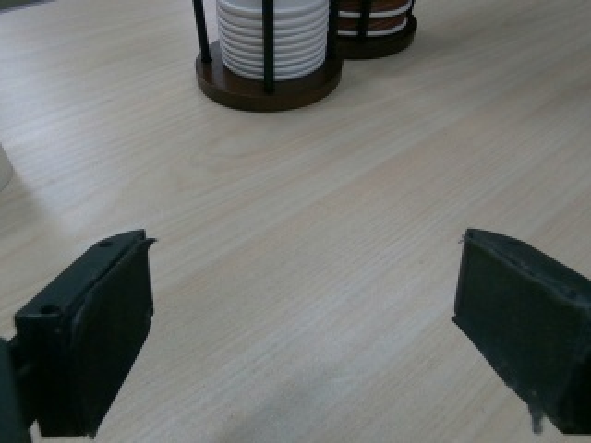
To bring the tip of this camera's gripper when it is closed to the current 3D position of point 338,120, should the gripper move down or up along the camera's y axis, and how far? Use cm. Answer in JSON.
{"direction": "up", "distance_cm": 7.1}

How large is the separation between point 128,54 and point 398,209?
0.259 metres

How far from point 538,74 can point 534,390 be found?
29.9 cm

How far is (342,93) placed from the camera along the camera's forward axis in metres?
0.281

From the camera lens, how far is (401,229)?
0.196m

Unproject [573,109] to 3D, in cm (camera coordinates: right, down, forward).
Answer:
(18.2, -7.3, 27.2)

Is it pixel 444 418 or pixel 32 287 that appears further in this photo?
pixel 32 287

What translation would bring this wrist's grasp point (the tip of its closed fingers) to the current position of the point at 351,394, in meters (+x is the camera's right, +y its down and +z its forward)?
(0.016, 0.054, 0.029)

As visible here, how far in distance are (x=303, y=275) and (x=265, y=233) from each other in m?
0.030

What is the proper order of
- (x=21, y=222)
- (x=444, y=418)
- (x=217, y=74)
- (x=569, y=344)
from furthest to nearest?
(x=217, y=74)
(x=21, y=222)
(x=444, y=418)
(x=569, y=344)

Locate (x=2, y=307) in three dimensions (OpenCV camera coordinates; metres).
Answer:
(-0.124, 0.036, 0.161)

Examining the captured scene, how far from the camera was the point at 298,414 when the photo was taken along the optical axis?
0.448 ft

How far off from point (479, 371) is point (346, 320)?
0.051 m

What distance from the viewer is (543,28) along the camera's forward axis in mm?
361

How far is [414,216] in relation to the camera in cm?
20.2

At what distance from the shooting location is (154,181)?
0.216 metres

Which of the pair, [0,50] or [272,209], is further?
[0,50]

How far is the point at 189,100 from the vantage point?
27.3 cm

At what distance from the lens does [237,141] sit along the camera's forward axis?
9.54 inches

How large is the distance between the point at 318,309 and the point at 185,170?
0.369 ft

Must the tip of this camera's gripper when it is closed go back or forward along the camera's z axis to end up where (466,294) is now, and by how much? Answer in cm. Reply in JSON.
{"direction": "back", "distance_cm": 1.7}

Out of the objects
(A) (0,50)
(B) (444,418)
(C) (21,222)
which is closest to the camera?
(B) (444,418)

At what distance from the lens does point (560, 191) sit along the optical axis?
8.56 inches

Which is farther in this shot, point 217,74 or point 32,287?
point 217,74

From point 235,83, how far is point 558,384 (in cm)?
24.5

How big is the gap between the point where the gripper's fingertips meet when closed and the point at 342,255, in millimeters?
74

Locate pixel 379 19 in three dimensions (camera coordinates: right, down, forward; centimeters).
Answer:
(6.3, -15.2, 30.3)
